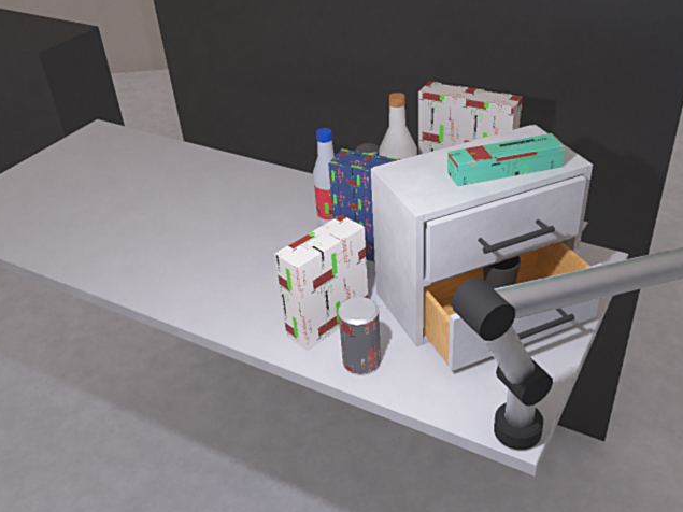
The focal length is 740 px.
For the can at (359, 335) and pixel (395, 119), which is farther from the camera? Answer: pixel (395, 119)
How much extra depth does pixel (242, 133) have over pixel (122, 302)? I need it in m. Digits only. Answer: 0.86
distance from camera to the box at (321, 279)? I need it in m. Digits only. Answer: 1.24
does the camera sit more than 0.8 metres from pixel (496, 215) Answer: yes
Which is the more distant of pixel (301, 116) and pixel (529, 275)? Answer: pixel (301, 116)
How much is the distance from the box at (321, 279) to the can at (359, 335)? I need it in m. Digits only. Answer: 0.12
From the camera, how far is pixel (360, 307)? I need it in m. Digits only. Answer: 1.20
